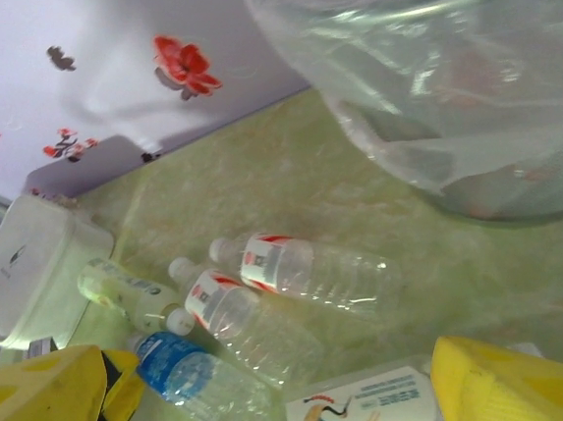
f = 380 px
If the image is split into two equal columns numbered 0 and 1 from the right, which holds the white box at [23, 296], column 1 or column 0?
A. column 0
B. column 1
B
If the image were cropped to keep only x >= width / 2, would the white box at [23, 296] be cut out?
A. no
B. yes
B
